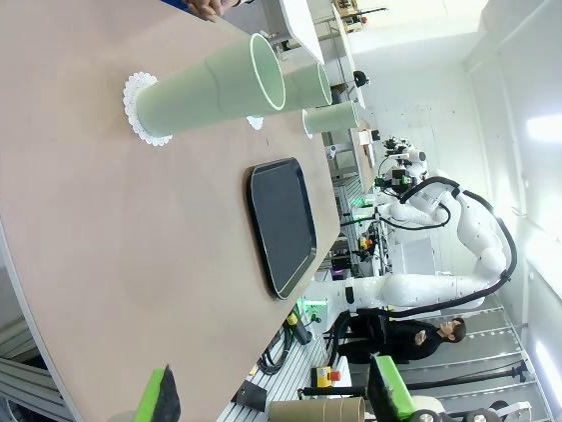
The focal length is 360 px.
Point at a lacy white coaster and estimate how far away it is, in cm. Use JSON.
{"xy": [139, 80], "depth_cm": 38.7}
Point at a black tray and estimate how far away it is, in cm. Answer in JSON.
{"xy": [277, 190], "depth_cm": 75.9}
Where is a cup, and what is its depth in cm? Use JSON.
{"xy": [237, 82], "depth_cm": 32.7}
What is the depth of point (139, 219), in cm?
37.5
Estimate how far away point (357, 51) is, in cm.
376.1
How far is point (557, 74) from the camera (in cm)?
229.8
